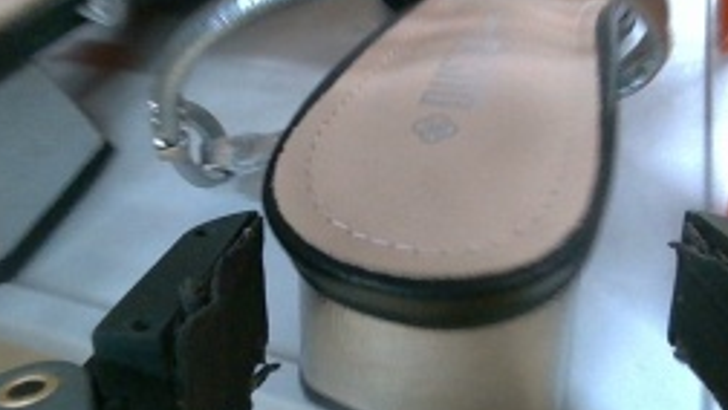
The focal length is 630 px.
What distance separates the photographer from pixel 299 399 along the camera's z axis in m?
0.125

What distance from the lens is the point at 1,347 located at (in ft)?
0.506

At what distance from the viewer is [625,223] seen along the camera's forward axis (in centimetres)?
14.6

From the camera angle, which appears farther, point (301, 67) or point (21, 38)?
point (301, 67)

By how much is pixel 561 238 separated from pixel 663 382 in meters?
0.058

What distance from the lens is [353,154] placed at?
0.097m

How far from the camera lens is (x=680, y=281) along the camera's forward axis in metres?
0.092

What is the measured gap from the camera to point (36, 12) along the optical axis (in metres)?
0.133

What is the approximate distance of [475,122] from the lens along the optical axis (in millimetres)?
100

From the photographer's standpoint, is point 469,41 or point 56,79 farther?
point 56,79

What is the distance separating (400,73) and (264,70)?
0.097 meters

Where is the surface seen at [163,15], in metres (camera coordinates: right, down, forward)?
(-0.068, -0.065, 0.223)

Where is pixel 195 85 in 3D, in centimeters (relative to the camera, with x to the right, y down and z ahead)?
(-5.1, -3.7, 19.8)

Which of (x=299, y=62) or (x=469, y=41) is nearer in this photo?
(x=469, y=41)

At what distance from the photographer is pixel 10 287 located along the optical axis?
151mm

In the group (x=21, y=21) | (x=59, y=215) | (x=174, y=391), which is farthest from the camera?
(x=59, y=215)

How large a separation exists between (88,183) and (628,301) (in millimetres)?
141

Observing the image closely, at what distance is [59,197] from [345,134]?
0.106 meters

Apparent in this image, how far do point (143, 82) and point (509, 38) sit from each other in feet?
0.420

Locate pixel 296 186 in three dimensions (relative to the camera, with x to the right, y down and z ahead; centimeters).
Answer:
(-1.0, -0.3, 9.3)

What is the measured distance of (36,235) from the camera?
0.163 meters

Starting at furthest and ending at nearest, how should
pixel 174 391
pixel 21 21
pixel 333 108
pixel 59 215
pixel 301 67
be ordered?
pixel 301 67 > pixel 59 215 > pixel 21 21 > pixel 333 108 > pixel 174 391

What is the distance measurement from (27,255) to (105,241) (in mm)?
18
